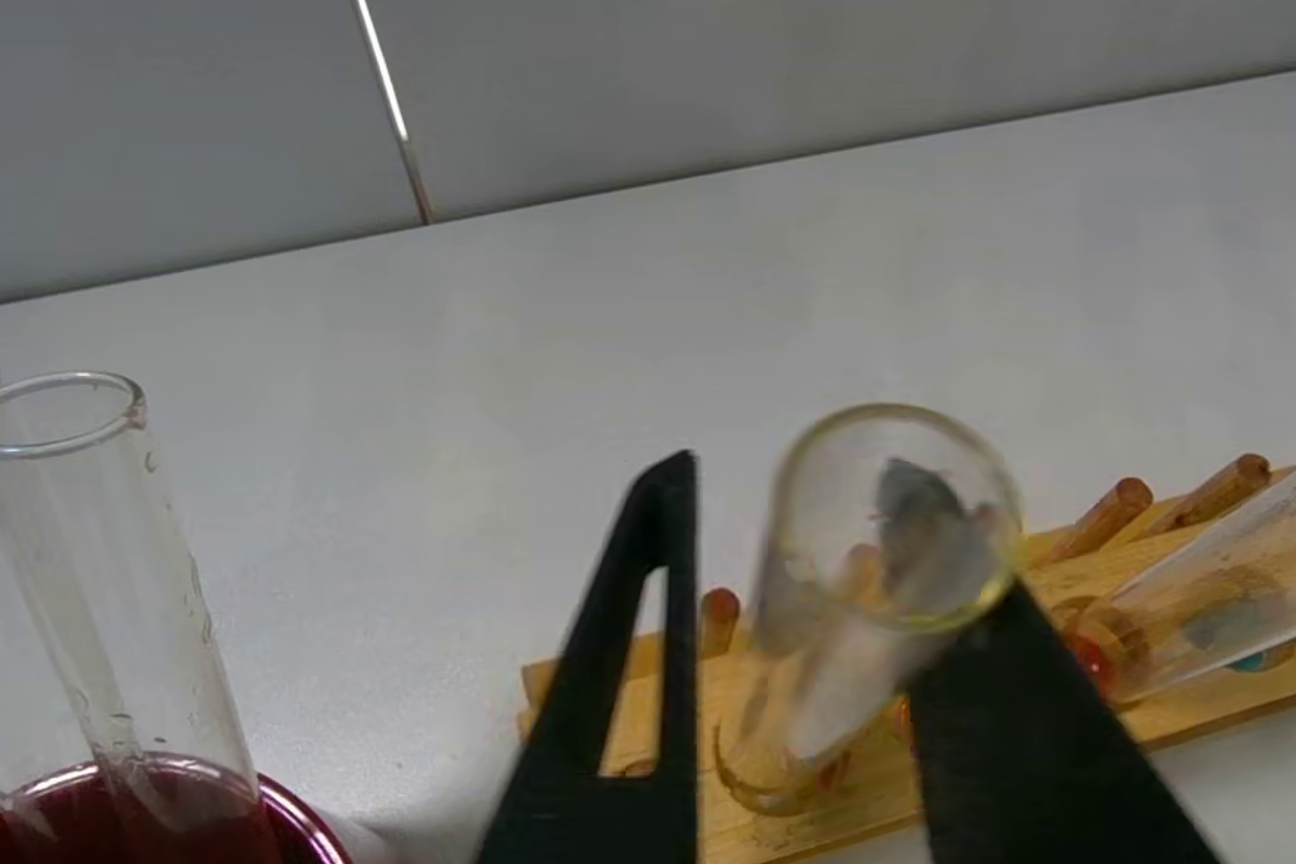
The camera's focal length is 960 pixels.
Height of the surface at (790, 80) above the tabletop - 0.031 m.
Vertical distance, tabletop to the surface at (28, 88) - 0.069 m.
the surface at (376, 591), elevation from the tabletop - 0.000 m.
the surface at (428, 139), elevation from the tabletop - 0.031 m.
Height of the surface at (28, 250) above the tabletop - 0.016 m.
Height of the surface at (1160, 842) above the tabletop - 0.172 m.
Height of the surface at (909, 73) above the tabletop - 0.026 m.
